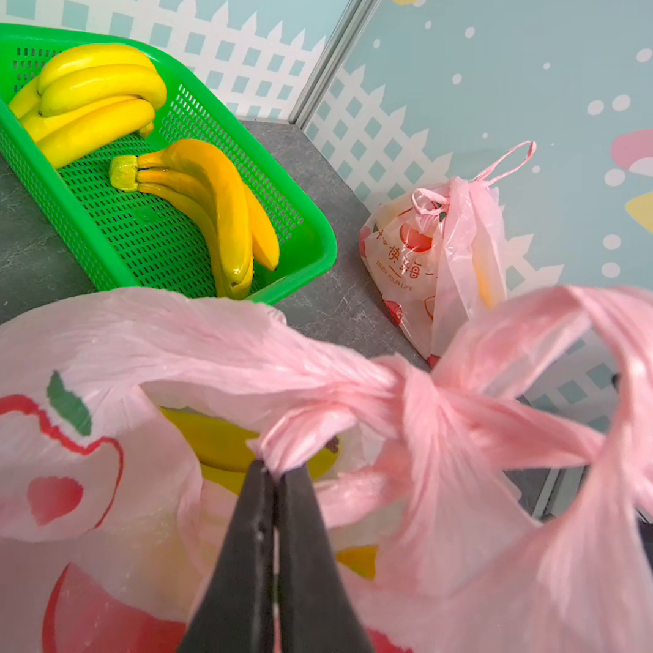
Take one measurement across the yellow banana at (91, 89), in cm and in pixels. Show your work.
Physical span ≈ 13.2 cm
Edges: (44, 92), (164, 85)
Apparent span = √((164 - 44)² + (92 - 85)²) = 120 px
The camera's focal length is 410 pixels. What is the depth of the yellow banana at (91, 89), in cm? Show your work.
Depth = focal length · physical span / apparent span = 410 · 13.2 / 120 = 45.1 cm
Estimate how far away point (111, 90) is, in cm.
44.1
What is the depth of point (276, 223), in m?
0.509
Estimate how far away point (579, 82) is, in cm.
58.0
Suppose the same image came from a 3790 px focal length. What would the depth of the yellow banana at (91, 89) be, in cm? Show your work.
Depth = focal length · physical span / apparent span = 3790 · 13.2 / 120 = 416.9 cm
